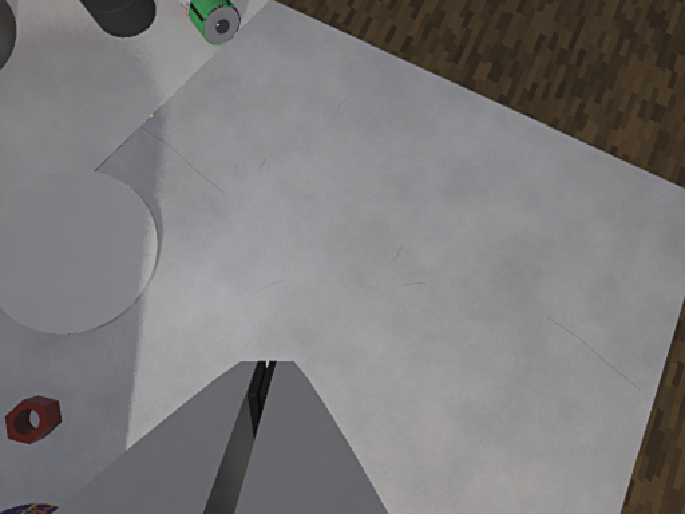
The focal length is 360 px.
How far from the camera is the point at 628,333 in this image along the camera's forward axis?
0.214m

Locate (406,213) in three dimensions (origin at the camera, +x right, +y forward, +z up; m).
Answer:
(0.038, 0.218, 0.026)

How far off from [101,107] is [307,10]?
47.94 inches

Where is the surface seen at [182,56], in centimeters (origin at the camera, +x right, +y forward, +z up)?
(-10.0, 22.5, 12.5)

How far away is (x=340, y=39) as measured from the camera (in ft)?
0.766

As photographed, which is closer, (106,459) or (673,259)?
(106,459)

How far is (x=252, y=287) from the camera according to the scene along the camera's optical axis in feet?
0.677

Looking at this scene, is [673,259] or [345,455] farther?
[673,259]

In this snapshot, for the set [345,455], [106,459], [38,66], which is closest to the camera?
[345,455]

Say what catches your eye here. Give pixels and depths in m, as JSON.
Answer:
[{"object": "nut", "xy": [23, 422], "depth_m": 0.186}, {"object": "coaster", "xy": [75, 252], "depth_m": 0.200}]

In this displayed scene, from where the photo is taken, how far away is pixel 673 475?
1026 millimetres

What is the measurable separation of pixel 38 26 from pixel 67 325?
0.187m

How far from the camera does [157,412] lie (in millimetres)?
194

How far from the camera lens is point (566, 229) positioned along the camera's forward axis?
222 mm

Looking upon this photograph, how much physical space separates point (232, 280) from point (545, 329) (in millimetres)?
184

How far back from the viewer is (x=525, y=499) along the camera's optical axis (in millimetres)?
196

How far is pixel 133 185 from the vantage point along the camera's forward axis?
0.695ft

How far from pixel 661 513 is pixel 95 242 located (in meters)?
1.495
